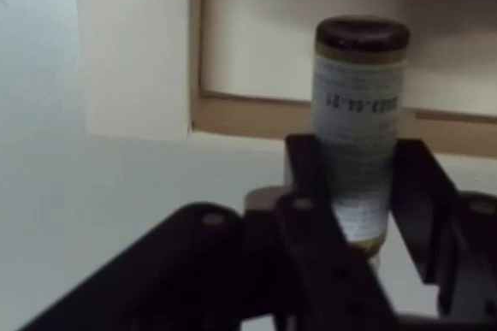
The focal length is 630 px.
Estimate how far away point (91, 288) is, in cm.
10.0
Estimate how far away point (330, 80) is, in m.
0.159
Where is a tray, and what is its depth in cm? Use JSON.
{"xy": [135, 12], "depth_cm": 19.7}
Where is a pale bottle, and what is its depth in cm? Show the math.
Location: (359, 93)
Opposite edges: (311, 133), (396, 142)
Apparent size = sqrt((396 - 311)**2 + (142 - 133)**2) = 85 px
Real size ~ 2.2 cm
Depth = focal length * real size / apparent size = 630 * 2.2 / 85 = 16.3 cm
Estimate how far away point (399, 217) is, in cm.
16.3
